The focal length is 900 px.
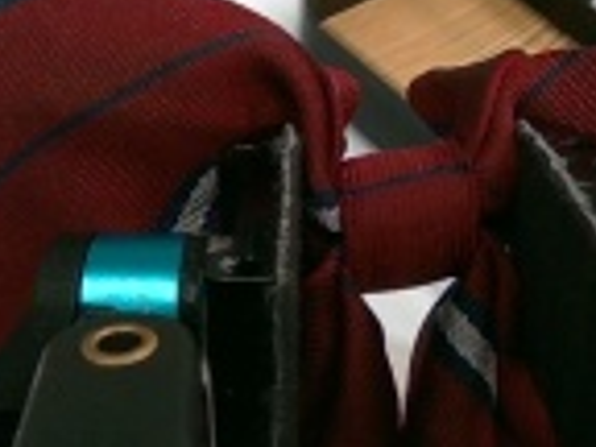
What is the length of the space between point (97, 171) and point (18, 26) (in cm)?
1.8

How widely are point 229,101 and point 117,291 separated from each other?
29 millimetres

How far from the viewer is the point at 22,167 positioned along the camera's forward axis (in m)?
0.100

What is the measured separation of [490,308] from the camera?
3.82 inches

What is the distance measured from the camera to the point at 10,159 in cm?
10.0

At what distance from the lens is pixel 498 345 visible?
0.095 metres

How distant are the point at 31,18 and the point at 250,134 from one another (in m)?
0.027

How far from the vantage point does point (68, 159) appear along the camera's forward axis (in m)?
0.100

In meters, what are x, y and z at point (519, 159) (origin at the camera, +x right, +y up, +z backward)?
(0.024, 0.007, -0.096)

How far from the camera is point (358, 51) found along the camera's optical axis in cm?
28.6

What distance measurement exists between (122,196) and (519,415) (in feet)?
0.162

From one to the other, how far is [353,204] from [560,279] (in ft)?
0.079

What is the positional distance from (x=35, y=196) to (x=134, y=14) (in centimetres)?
2.3

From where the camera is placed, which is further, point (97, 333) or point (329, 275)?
point (329, 275)

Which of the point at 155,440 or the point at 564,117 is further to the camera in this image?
the point at 564,117

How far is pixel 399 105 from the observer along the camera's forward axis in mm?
283

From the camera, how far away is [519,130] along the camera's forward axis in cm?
9.7

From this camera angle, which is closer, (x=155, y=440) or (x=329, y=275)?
(x=155, y=440)

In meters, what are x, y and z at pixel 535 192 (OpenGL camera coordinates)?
(0.024, 0.003, -0.091)

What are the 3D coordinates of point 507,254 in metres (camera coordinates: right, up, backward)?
(0.023, -0.003, -0.097)

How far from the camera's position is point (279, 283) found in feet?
0.240
